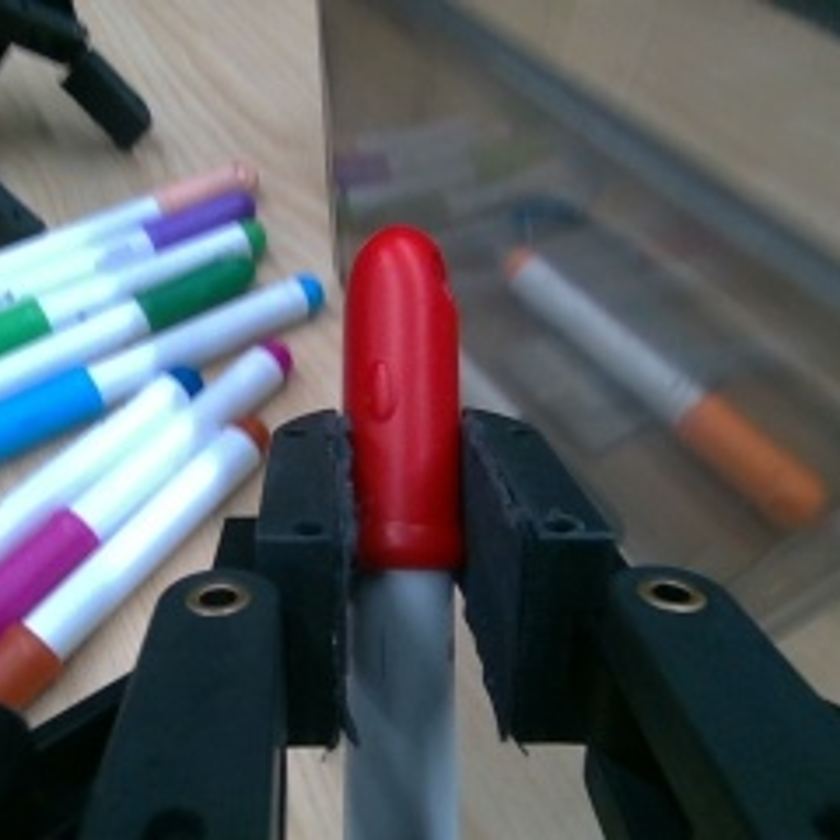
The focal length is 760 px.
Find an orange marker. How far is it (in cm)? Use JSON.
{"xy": [743, 456], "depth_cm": 15.6}
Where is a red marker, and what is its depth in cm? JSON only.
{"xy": [404, 407], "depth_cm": 10.9}
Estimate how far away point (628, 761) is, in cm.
6.8
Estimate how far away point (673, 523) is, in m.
0.19
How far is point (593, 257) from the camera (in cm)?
16.0
